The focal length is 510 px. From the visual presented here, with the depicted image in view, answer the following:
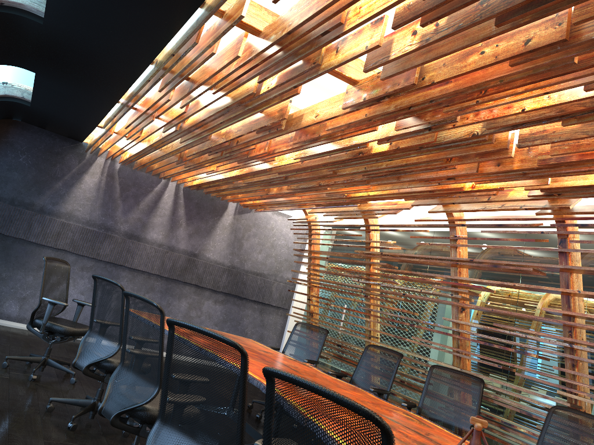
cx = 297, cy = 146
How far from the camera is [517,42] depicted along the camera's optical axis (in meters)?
2.63

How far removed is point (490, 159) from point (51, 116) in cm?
599

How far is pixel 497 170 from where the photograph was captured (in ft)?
14.2

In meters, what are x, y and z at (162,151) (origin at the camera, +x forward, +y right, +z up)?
(7.33, -1.94, -0.08)

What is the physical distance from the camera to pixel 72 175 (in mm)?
8567

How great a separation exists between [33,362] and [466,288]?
192 inches

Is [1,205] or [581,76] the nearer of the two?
[581,76]

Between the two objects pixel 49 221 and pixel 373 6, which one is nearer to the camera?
pixel 373 6

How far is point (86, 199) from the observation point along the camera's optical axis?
8620 millimetres

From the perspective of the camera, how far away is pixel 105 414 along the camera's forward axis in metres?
3.38

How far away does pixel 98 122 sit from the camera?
6.87 metres

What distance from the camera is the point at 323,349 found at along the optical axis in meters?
9.24

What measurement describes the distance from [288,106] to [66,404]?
11.6 ft

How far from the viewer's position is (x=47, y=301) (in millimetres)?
5769

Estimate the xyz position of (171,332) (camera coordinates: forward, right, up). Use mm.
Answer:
(2632, -647, -966)

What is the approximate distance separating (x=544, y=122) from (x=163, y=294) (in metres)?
7.53

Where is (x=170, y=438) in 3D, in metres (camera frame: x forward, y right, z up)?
(2.55, -0.63, -1.46)

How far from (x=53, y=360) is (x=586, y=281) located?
605 cm

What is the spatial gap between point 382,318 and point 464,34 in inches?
190

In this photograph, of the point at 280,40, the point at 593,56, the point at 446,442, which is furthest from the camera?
the point at 446,442

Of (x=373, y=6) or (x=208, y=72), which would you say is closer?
(x=373, y=6)

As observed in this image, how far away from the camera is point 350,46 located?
3.16m

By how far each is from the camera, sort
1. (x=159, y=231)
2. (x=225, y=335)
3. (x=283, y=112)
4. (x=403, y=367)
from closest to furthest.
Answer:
(x=283, y=112), (x=225, y=335), (x=403, y=367), (x=159, y=231)
